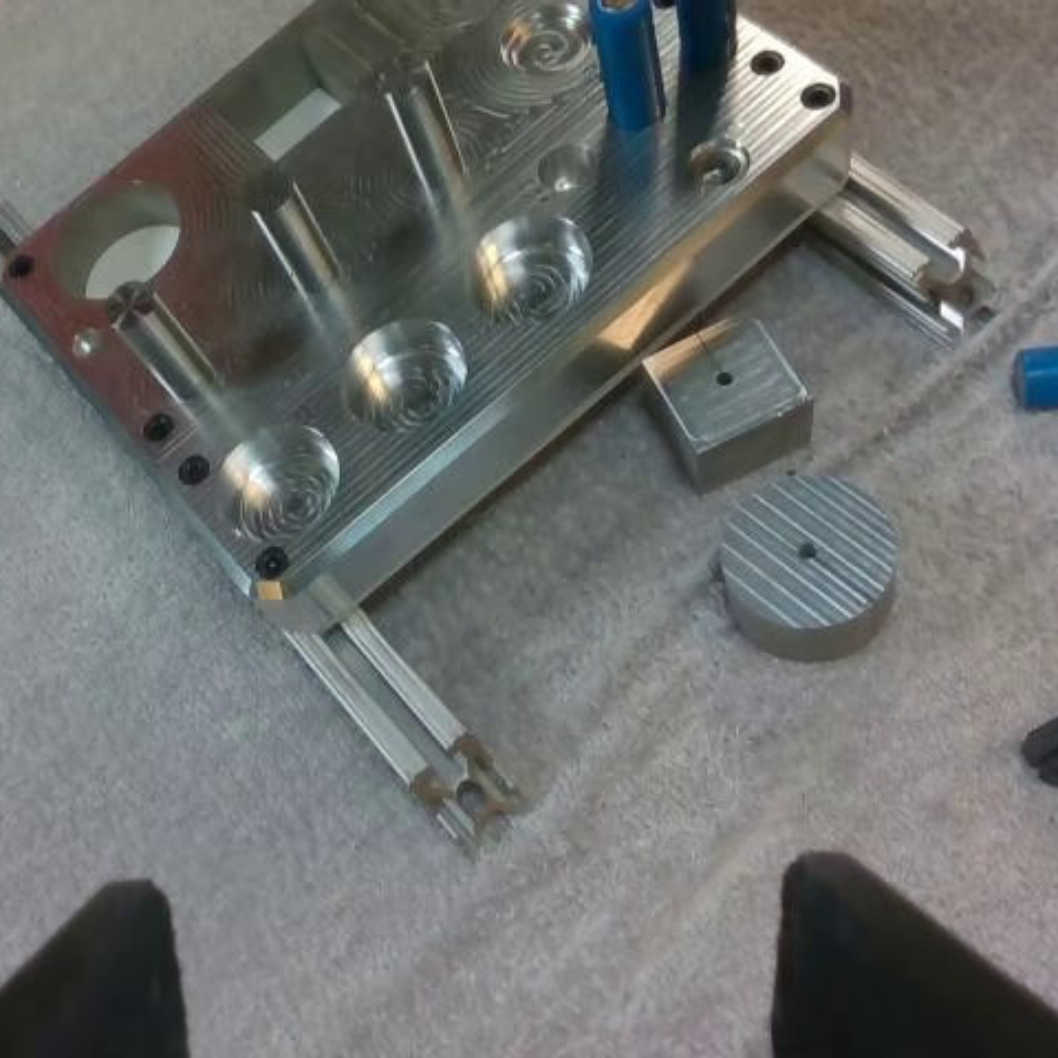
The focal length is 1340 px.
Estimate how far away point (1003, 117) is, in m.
0.467
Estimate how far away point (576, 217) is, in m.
0.427
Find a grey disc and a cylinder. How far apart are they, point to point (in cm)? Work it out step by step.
Grey disc: at (810, 560), depth ≈ 39.2 cm
Cylinder: at (638, 100), depth ≈ 42.3 cm
Gap in the image plane ≈ 15.1 cm
Depth gap = 42.3 − 39.2 = 3.1 cm
Total distance = √(gap in the image plane² + depth gap²) = √(15.1² + 3.1²) = 15.4 cm
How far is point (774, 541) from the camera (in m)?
0.398
